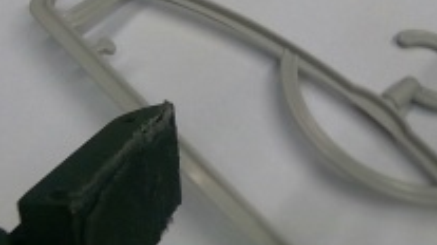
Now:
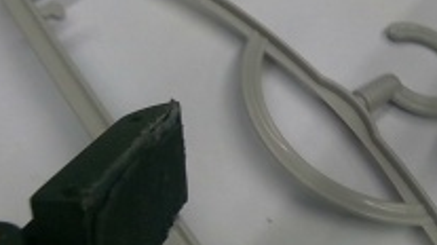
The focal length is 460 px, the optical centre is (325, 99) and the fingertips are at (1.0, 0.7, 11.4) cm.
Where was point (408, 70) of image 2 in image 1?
[424, 71]
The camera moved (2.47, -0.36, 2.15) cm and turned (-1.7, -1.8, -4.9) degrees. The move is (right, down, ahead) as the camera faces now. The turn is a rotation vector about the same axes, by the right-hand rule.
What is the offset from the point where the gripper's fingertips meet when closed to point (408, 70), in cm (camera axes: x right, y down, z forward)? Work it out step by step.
Same point in image 1: (424, 71)
Lens distortion: small
Corrected for the turn = (424, 71) rotated by (1.7, 1.8, 4.9) degrees = (442, 66)
Disparity in x = 442 - 408 = 34 px
Pixels from centre = 442 - 325 = 117 px
Depth = (focal length * move right - pixels from centre * move ahead) / disparity = (460 * 2.47 - 117 * 2.15) / 34 = (1136.2 - 251.55) / 34 = 884.65 / 34 = 26.0 cm
Right of the camera = (x - centre x) * depth / focal length = (408 - 325) * 26.0 / 460 = 4.7 cm
Down from the camera = (y - centre y) * depth / focal length = (70 - 99) * 26.0 / 460 = -1.6 cm
Offset = (right, down, depth) - fingertips = (4.7, -1.6, 26.0) - (1.0, 0.7, 11.4) = (3.7, -2.3, 14.6) cm
If I closed now, would that point be between the fingertips? no
